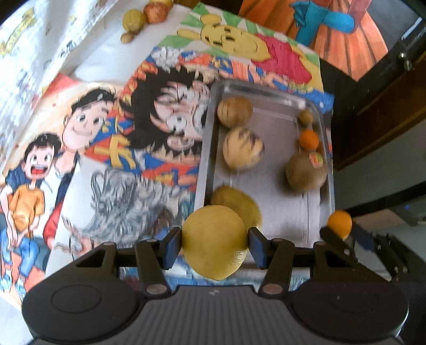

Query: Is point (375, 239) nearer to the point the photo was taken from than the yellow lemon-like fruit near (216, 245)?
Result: no
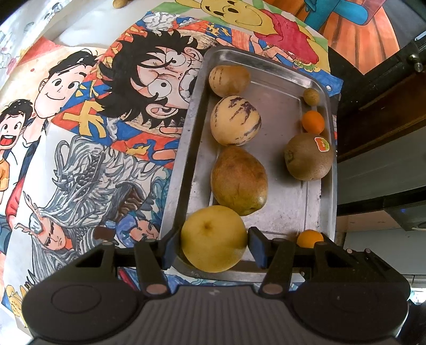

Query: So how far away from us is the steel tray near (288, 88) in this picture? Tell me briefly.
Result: Close to 10.4 inches.
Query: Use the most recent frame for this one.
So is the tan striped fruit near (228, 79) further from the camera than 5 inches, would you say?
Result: yes
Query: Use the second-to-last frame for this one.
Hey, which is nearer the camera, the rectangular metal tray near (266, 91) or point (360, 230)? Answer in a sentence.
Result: That would be point (360, 230).
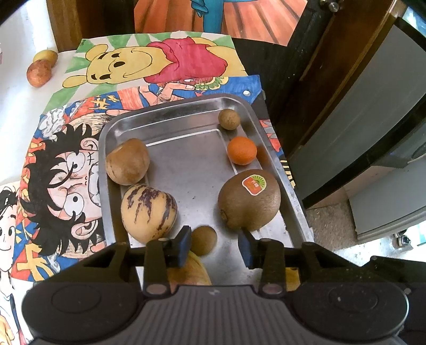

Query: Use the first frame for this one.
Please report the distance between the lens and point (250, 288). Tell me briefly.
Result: Around 2.4 inches.
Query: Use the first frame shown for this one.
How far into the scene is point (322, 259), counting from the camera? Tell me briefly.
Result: Depth: 2.9 inches.
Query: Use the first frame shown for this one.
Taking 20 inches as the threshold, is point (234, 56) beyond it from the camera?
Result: no
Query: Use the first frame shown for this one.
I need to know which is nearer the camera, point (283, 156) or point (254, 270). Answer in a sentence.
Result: I'd say point (254, 270).
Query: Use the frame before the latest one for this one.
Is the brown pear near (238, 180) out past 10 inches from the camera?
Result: no
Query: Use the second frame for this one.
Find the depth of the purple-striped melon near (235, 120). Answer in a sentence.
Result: The depth is 7.1 inches.
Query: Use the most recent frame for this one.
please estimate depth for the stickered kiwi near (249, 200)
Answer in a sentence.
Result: It's 6.6 inches away.
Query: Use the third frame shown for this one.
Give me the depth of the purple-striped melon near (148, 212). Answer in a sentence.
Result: Its depth is about 6.0 inches.
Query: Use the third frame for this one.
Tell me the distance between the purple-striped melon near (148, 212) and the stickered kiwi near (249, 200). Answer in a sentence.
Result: That's roughly 3.3 inches.
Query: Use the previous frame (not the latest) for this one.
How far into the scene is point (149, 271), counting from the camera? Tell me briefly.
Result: Looks like 2.8 inches.
